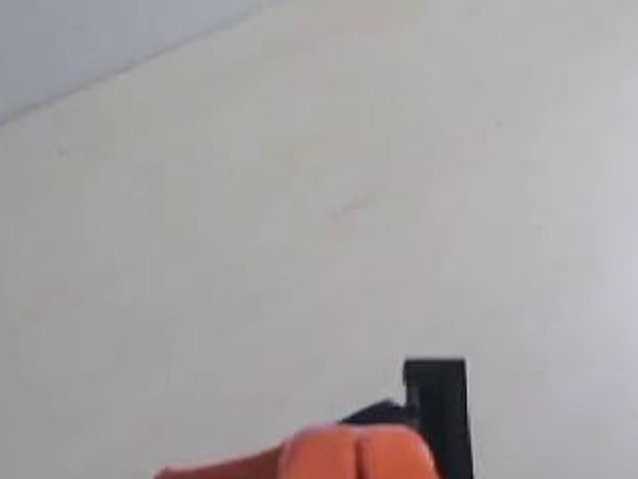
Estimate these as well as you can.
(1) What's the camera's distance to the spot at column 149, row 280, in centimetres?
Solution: The spot at column 149, row 280 sits about 49.8cm away.
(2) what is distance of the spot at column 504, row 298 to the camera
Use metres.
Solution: The spot at column 504, row 298 sits about 0.534m away.
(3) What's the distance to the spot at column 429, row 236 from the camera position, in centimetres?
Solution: The spot at column 429, row 236 sits about 54.9cm away.
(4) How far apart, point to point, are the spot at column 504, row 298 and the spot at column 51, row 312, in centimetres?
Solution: About 23.5cm apart.
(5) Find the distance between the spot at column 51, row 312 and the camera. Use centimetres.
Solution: Approximately 47.7cm.
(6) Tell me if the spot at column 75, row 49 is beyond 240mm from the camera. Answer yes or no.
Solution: Yes.
